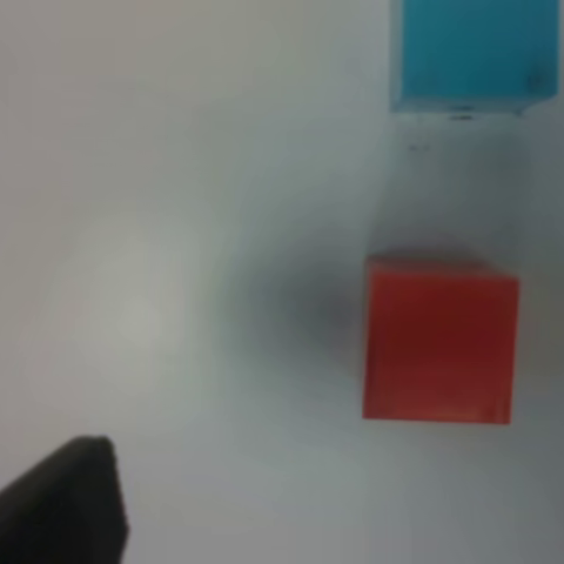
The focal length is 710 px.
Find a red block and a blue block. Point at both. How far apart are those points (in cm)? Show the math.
Red block: at (441, 341), depth ≈ 17.8 cm
Blue block: at (474, 53), depth ≈ 17.1 cm
Gap in the image plane ≈ 7.0 cm
Depth gap = 17.8 − 17.1 = 0.7 cm
Straight-line distance = √(gap in the image plane² + depth gap²) = √(7.0² + 0.7²) = 7.0 cm
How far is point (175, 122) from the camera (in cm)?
20.5
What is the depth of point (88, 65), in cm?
20.3
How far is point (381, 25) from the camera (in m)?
0.20
